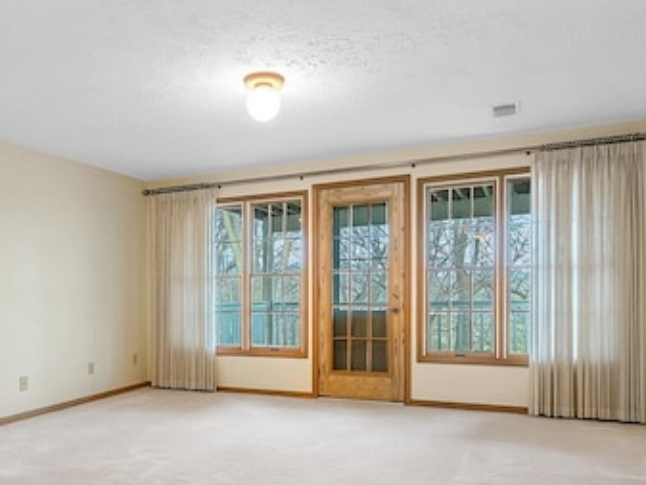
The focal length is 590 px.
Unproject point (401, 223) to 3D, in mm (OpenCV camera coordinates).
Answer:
(751, -172, 6136)

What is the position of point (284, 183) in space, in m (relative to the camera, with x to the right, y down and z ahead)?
(-0.45, -0.64, 6.64)

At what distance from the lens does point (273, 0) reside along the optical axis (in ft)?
9.66

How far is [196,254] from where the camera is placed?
6.70 metres

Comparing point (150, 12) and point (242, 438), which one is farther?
point (242, 438)

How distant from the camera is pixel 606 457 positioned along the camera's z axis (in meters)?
4.17

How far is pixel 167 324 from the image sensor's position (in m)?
6.72

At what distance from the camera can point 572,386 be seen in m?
5.39

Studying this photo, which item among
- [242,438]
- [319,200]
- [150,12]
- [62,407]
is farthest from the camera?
[319,200]

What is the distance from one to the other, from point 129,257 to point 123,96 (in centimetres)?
292

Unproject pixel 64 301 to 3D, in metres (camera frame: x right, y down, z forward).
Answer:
(-2.59, 0.59, 5.61)

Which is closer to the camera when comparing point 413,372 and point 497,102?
point 497,102

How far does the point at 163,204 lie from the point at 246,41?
3889 millimetres

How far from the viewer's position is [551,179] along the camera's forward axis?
5626 mm

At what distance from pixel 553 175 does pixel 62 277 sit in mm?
4666

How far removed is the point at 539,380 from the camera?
548 centimetres

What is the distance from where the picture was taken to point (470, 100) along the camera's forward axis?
15.3ft

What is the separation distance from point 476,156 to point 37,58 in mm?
3975

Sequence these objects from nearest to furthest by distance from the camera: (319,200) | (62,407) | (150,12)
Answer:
(150,12)
(62,407)
(319,200)

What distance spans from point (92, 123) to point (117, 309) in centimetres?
243

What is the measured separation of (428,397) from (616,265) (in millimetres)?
2005

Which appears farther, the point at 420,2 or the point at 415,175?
the point at 415,175

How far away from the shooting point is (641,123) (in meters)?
5.53
